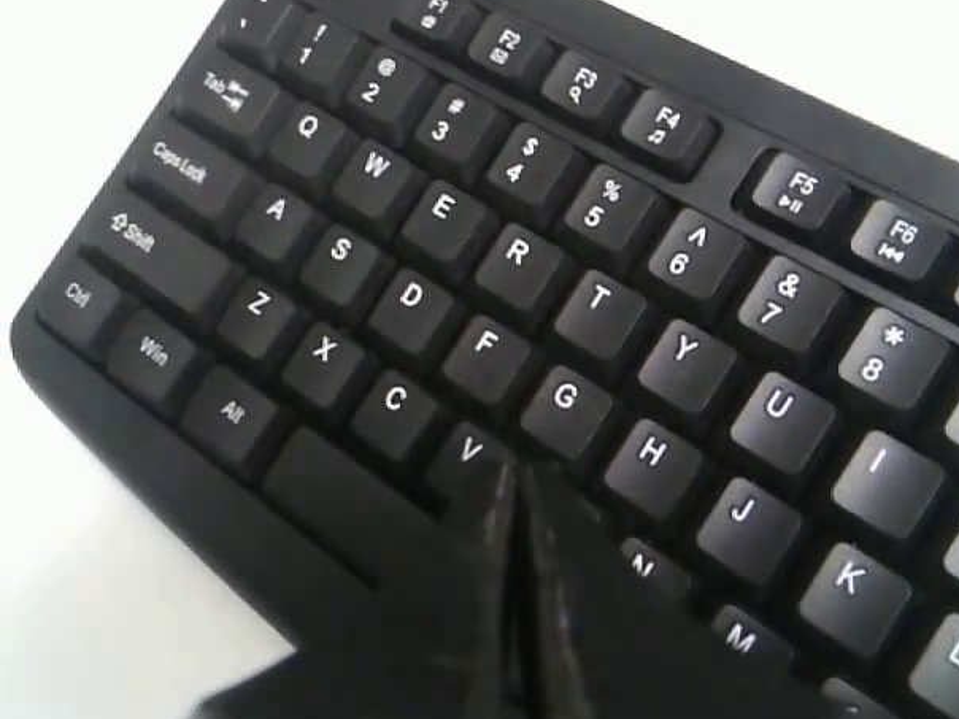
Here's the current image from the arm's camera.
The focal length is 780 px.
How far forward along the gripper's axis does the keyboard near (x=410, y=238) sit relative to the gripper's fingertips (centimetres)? 5.9 cm
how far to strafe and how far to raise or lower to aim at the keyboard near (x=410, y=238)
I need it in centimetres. left by 2.1 cm, up by 3.7 cm
